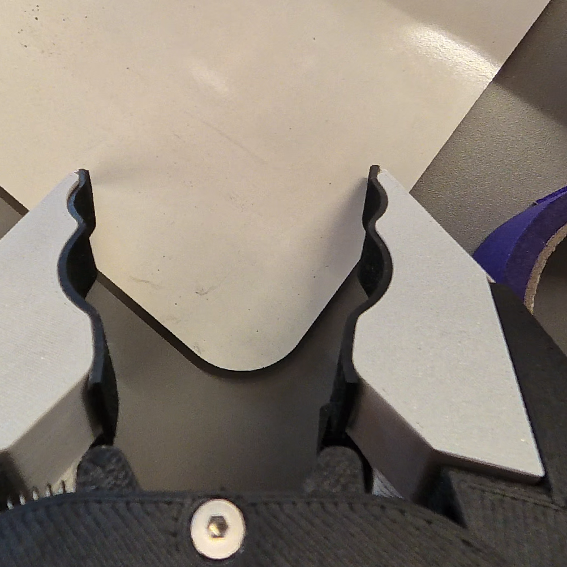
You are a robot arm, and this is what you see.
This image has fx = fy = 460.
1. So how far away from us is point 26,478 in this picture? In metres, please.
The depth is 0.065 m.
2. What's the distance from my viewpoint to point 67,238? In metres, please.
0.096 m from the camera.
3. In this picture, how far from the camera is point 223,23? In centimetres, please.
I'd estimate 15.5 cm.
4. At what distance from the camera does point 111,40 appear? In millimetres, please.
It's roughly 150 mm from the lens.
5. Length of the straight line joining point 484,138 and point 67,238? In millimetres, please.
Best guess: 140 mm.
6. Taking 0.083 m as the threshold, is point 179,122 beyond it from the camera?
yep
